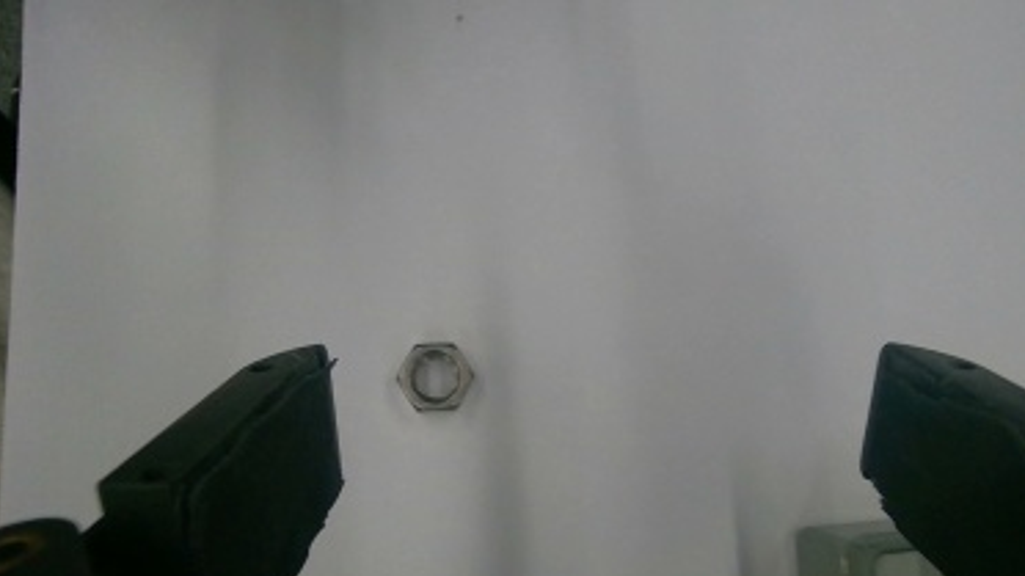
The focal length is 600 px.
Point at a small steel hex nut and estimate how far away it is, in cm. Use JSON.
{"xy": [436, 351], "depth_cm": 18.3}
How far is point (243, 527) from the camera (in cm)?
6.6
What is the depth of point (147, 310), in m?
0.182
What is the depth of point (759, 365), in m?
0.207
